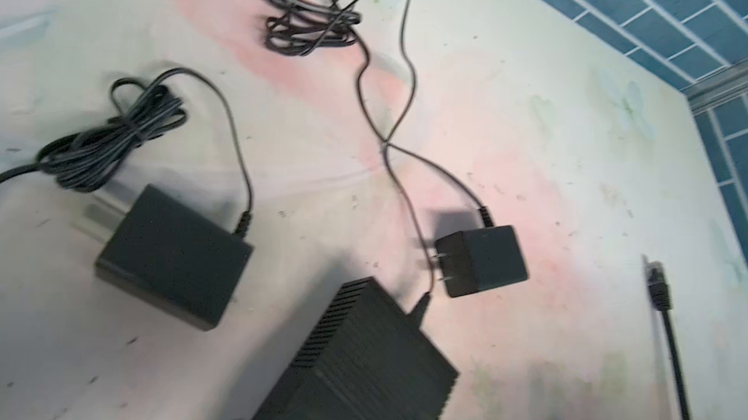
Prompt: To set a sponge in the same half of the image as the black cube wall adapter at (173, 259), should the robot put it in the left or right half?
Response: left

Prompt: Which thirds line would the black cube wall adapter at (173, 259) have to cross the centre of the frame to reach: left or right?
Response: right

